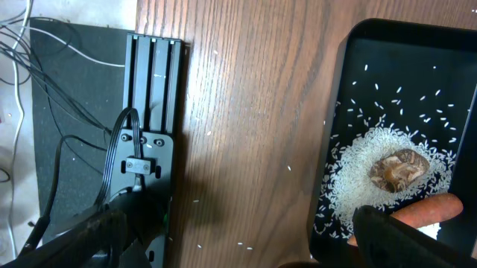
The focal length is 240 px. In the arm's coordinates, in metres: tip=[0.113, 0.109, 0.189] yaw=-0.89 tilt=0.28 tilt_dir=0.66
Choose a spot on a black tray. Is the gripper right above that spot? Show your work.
Black tray: pixel (419, 56)
Spot straight below the gripper: (238, 133)
Offset right in the image ~ 0.204 m
Offset up in the image ~ 0.091 m
Image right, in the arm's axes = (cos(yaw), sin(yaw)) = (cos(-0.89), sin(-0.89)) = (0.629, -0.777)
Image up, in the arm's axes = (-sin(yaw), cos(yaw)) = (0.777, 0.629)
Move = offset right * image right + offset up * image up = 0.204 * (0.629, -0.777) + 0.091 * (0.777, 0.629) = (0.199, -0.101) m
Goal = tip + move = (0.113, 0.109) + (0.199, -0.101) = (0.312, 0.008) m
Distance to move = sqrt(0.199**2 + (-0.101)**2) = 0.223 m
Lined up (within 0.02 m)? 0.223 >= 0.02, so no
